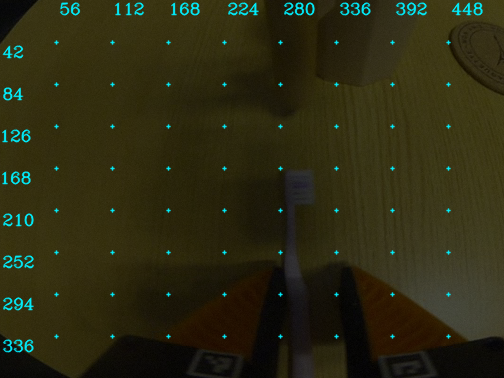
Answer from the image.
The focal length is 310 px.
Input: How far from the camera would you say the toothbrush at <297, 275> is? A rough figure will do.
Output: 15 cm
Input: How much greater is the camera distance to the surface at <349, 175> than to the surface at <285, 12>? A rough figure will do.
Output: 6 cm
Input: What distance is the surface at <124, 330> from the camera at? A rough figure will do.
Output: 16 cm
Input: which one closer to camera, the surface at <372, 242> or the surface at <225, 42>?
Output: the surface at <372, 242>
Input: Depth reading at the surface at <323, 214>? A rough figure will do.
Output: 16 cm
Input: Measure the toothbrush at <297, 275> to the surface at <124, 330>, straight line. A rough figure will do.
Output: 12 cm
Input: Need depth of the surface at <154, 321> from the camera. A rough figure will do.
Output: 16 cm
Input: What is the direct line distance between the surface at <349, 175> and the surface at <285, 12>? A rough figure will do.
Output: 10 cm
